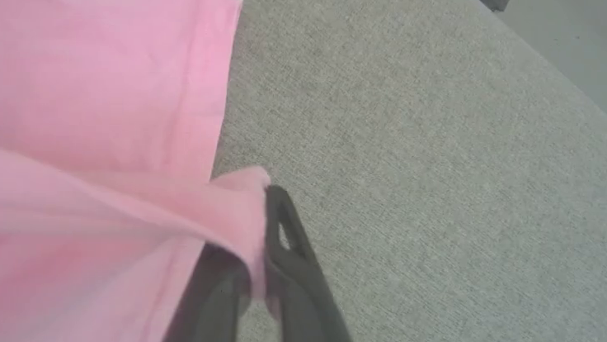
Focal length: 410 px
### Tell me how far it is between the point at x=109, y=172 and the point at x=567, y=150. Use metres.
approximately 0.264 metres

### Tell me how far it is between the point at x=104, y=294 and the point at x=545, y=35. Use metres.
approximately 0.876 metres

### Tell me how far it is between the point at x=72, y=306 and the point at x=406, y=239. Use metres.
approximately 0.155 metres

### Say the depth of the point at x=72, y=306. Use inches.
approximately 5.5 inches

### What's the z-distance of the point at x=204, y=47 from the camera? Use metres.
approximately 0.180 metres

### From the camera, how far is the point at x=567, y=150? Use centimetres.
approximately 27.1 centimetres

